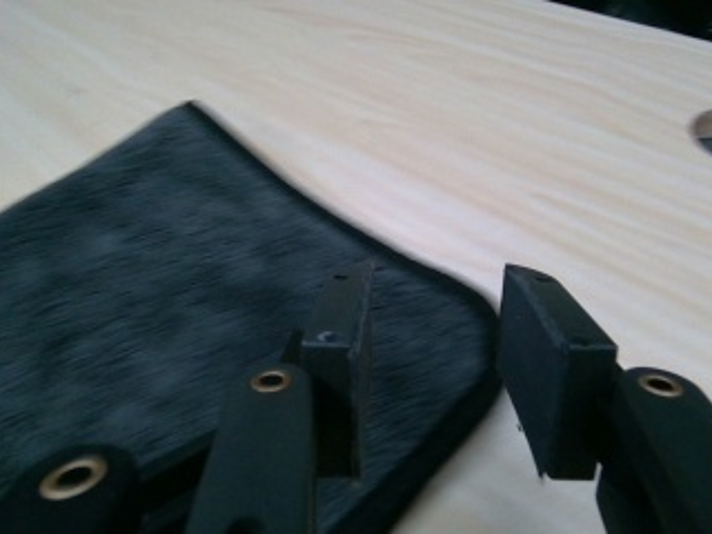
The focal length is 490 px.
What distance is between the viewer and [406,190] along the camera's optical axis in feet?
0.715

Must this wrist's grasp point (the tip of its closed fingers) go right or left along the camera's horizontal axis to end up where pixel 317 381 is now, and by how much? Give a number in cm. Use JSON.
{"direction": "left", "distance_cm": 2.2}

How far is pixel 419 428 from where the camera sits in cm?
14.1

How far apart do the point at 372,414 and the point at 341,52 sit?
0.795 feet

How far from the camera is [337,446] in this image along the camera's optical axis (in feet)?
0.253

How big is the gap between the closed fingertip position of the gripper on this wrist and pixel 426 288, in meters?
0.058

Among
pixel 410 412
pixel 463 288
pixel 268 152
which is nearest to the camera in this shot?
pixel 410 412

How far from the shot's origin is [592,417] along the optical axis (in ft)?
0.232

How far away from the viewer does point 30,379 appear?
163 millimetres

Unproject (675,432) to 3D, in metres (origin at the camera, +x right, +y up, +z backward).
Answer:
(0.039, -0.020, -0.056)

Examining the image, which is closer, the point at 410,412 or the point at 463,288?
the point at 410,412

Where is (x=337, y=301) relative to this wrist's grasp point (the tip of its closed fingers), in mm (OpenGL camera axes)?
(-20, 0, 25)

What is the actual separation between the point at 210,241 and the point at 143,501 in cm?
14.1

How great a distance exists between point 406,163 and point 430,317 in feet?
0.309

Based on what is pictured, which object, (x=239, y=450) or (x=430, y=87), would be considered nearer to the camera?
(x=239, y=450)

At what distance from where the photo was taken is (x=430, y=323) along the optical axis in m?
0.161

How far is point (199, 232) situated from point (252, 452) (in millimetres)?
156

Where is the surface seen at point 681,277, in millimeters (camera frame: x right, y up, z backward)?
(121, -4, -171)

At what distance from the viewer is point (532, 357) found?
0.269 ft

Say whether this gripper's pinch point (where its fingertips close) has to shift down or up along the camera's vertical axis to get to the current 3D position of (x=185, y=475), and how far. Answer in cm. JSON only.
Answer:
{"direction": "down", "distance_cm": 2.1}

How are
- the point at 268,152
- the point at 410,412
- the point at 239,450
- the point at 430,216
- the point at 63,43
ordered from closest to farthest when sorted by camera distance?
the point at 239,450 < the point at 410,412 < the point at 430,216 < the point at 268,152 < the point at 63,43

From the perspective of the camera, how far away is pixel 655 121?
0.755 feet

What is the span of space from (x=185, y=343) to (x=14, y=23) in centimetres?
36.5

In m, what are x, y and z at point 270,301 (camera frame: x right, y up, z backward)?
(-0.030, -0.012, -0.174)

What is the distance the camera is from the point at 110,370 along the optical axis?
163mm

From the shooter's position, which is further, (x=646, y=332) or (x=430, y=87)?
(x=430, y=87)

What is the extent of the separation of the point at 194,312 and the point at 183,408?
0.116ft
